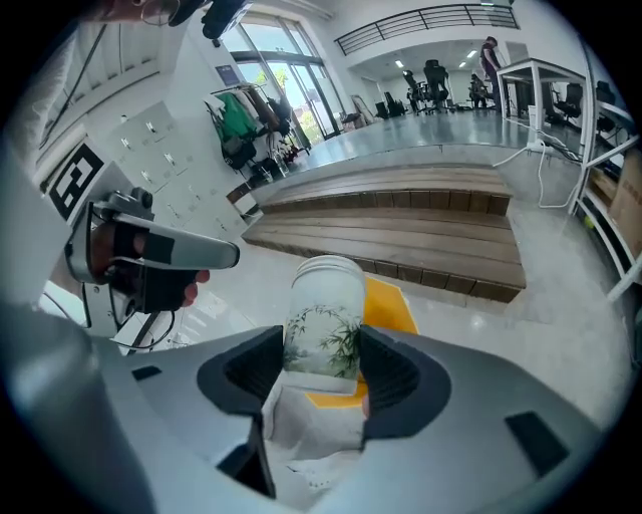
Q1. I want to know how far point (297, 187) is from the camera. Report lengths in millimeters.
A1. 1365 mm

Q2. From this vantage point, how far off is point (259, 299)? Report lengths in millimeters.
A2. 826 mm

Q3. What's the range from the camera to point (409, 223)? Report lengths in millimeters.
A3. 597 mm

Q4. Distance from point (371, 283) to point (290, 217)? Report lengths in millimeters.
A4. 1009 mm

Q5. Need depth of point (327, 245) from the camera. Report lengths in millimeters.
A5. 729 mm

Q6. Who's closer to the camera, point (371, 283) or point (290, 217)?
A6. point (371, 283)

